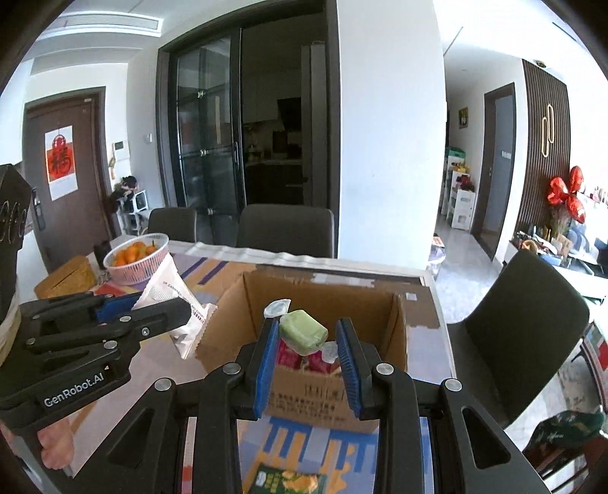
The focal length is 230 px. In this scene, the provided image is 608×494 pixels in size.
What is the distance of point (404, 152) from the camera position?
110.3 centimetres

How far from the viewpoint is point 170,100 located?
1.390 meters

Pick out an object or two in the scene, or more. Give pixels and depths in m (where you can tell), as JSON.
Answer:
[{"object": "small green wrapped candy", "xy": [304, 331], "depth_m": 0.113}, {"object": "green snack packet", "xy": [289, 481]}, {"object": "woven box", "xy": [67, 281]}, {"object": "cardboard box", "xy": [236, 323], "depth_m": 0.331}]

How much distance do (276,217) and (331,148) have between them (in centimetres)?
67.1

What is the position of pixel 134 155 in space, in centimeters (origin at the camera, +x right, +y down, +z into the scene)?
(-167.3, -103.0, 163.5)

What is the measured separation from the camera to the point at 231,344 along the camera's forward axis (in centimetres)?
31.9

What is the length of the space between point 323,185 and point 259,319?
127.1 cm

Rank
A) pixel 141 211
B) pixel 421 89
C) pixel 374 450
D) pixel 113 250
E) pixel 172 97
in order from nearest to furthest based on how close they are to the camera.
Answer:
1. pixel 374 450
2. pixel 113 250
3. pixel 421 89
4. pixel 172 97
5. pixel 141 211

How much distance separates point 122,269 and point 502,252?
115.76 inches

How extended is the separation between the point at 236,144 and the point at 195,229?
36.17 inches

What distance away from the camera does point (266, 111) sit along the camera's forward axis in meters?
3.094

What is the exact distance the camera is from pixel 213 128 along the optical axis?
4.808ft

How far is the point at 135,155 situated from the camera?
5.373 feet

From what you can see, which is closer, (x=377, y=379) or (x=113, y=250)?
(x=377, y=379)

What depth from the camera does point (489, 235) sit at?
2.536m

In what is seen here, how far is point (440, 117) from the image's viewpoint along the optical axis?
938mm

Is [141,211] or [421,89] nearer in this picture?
[421,89]

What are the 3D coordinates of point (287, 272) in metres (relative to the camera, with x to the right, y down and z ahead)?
(-0.053, 0.029, 0.634)
